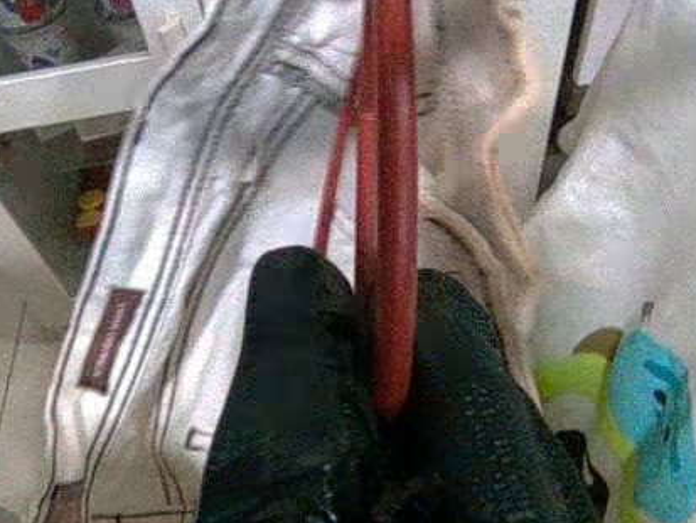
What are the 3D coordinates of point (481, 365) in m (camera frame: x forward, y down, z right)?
(0.069, 0.010, 0.013)

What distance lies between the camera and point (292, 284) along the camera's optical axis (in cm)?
8.0

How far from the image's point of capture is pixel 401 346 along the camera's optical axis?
69 millimetres

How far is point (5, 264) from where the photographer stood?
895mm

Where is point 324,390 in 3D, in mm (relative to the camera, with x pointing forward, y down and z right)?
(64, 12, -2)

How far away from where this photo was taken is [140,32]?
67.4 cm

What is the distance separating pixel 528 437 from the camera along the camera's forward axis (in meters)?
0.064

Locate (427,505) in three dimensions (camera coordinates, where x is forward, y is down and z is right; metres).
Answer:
(0.062, 0.021, 0.007)

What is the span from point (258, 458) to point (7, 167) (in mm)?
886

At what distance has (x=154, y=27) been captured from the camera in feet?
2.005

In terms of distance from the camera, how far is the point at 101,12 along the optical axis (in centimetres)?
68.9

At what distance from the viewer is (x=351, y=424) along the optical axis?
0.062 metres

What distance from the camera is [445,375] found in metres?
0.068
